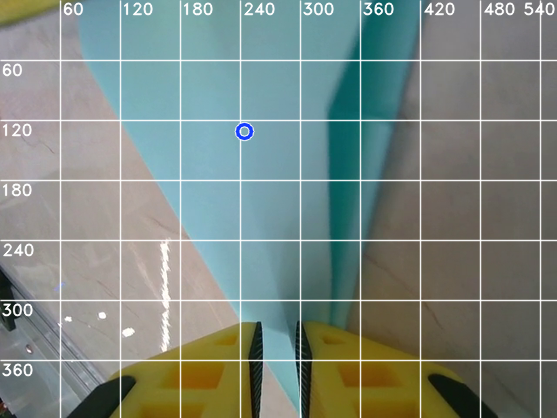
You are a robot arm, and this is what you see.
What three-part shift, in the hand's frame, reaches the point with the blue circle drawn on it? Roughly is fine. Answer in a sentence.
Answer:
Move 0.01 m left, 0.05 m up and 0.01 m forward.
